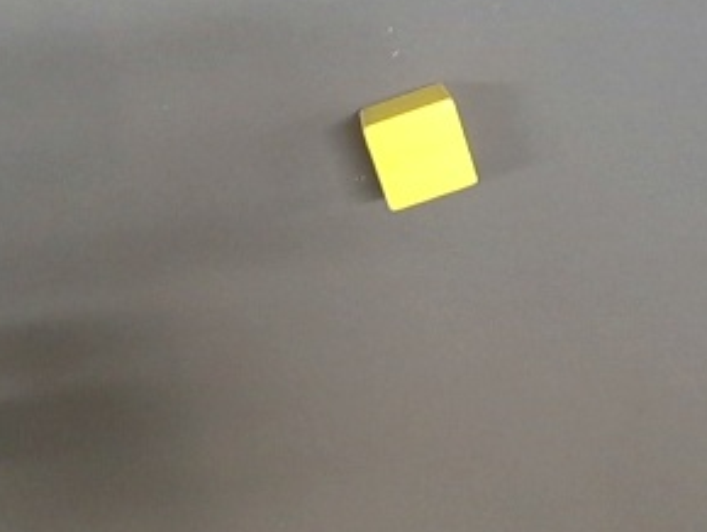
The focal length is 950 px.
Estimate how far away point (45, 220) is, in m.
0.558
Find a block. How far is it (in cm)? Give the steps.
Position in the image: (420, 147)
Edges: (401, 97), (435, 199)
Apparent size = √((435 − 401)² + (199 − 97)²) = 108 px
Actual size ≈ 5.8 cm
Depth = focal length × actual size ÷ apparent size = 950 × 5.8 ÷ 108 = 51.0 cm
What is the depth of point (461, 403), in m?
0.600
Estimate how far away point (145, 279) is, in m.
0.570
